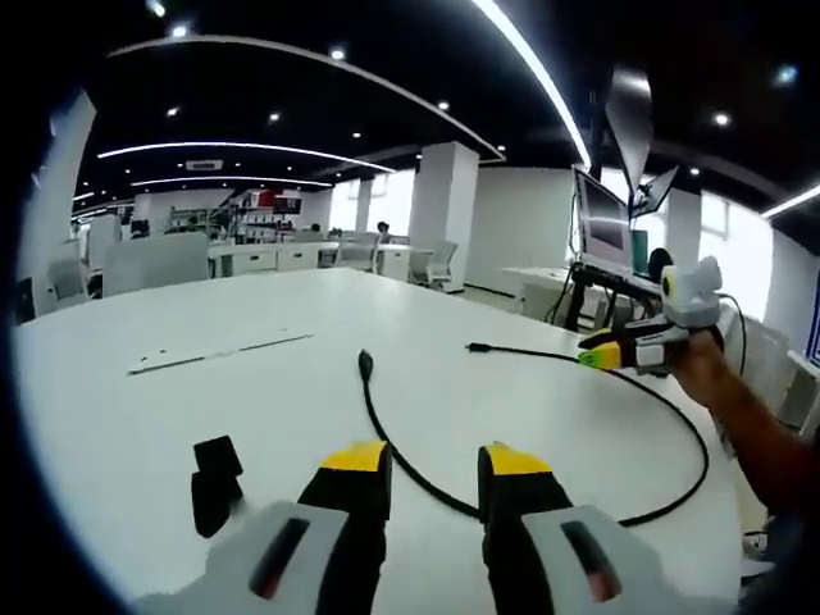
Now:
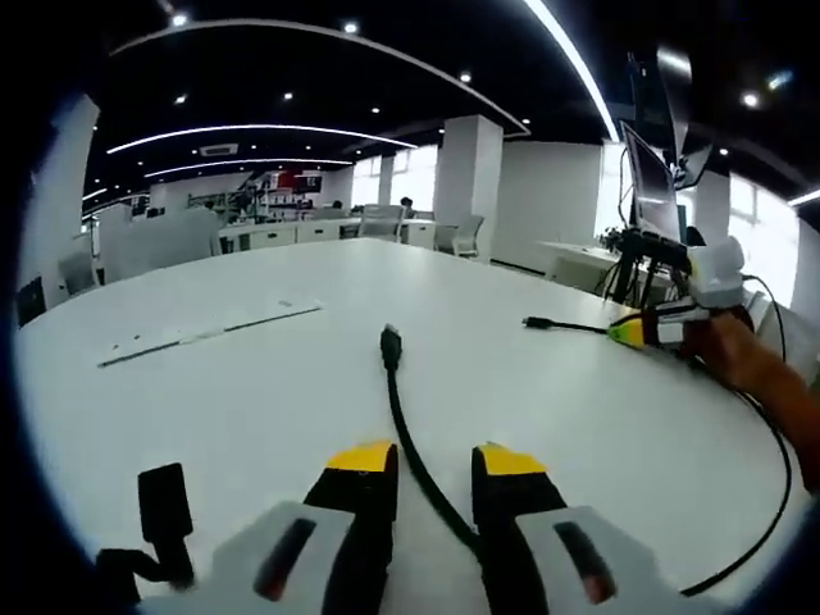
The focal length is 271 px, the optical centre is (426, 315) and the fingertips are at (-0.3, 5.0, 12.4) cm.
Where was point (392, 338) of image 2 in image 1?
[366, 359]
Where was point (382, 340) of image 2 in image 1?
[359, 361]
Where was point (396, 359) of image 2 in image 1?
[368, 374]
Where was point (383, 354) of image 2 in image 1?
[361, 370]
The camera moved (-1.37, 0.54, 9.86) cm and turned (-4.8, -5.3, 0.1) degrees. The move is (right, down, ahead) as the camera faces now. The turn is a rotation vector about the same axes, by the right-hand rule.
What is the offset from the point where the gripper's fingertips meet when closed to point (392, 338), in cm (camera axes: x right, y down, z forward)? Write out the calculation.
In image 1: (366, 359)
Lens distortion: small
With the camera's turn undone = (366, 359) rotated by (4.8, 5.3, -0.1) degrees = (392, 336)
Disparity in y = 336 - 338 = -2 px, too small to triangulate
Depth ~ 21.5 cm
Right of the camera = (x - centre x) * depth / focal length = (392 - 426) * 21.5 / 271 = -2.7 cm
Down from the camera = (y - centre y) * depth / focal length = (338 - 315) * 21.5 / 271 = 1.8 cm
From the fingertips = (right, down, depth) - fingertips = (-2.7, 1.8, 21.5) - (-0.3, 5.0, 12.4) = (-2.4, -3.2, 9.1) cm
If I closed now, would that point be between the fingertips? no
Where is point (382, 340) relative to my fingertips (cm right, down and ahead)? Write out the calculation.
In image 1: (359, 361)
Lens distortion: small
With the camera's turn undone = (359, 361) rotated by (4.8, 5.3, -0.1) degrees = (386, 337)
Disparity in x = 386 - 382 = 4 px, too small to triangulate
Depth ~ 21.3 cm
Right of the camera = (x - centre x) * depth / focal length = (382 - 426) * 21.3 / 271 = -3.5 cm
Down from the camera = (y - centre y) * depth / focal length = (340 - 315) * 21.3 / 271 = 2.0 cm
From the fingertips = (right, down, depth) - fingertips = (-3.5, 2.0, 21.3) - (-0.3, 5.0, 12.4) = (-3.2, -3.0, 8.9) cm
If I closed now, would that point be between the fingertips? no
